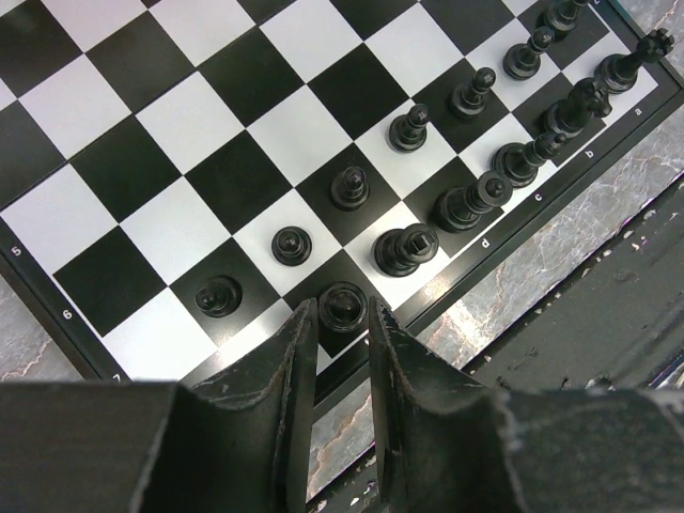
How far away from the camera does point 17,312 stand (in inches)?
6.81

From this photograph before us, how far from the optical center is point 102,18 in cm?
17.0

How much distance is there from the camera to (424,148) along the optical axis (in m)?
0.176

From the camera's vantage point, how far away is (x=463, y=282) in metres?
0.173

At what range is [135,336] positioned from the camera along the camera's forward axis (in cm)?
16.0

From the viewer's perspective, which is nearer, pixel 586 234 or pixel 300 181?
pixel 300 181

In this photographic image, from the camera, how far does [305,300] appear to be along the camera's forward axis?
0.506 feet

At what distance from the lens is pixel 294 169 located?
0.171m

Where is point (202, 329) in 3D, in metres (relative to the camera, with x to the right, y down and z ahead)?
(-0.057, 0.028, 0.162)

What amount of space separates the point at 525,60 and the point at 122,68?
0.167 m

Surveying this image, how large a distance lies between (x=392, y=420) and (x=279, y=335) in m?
0.047

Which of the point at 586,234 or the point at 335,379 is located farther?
the point at 586,234

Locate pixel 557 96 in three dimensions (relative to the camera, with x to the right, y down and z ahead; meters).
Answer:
(0.092, -0.071, 0.183)

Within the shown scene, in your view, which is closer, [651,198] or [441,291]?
[441,291]

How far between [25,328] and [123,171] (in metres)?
0.079

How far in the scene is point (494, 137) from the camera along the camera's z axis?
7.05 inches

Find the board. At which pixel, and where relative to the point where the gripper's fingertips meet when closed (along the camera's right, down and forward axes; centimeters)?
(161,139), offset (-7.3, -6.7, 1.8)

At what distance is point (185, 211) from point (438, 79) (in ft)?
0.392
